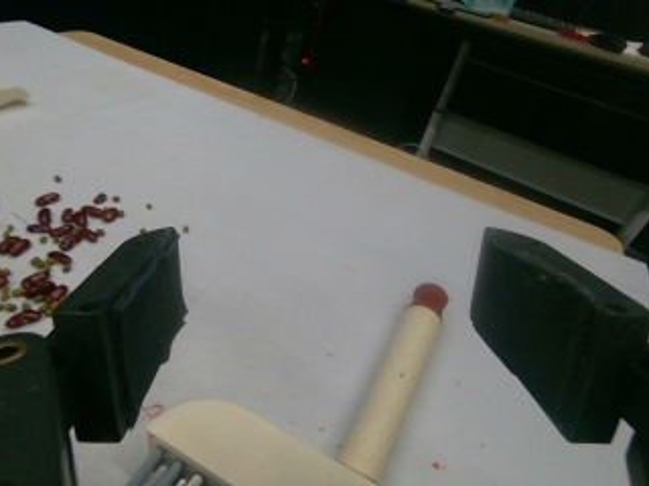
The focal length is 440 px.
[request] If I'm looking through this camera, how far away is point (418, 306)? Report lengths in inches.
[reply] 10.9
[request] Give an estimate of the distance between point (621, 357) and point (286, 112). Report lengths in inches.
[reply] 21.4
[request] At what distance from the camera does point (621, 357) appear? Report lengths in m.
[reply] 0.069
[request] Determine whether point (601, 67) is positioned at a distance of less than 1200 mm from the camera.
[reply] yes
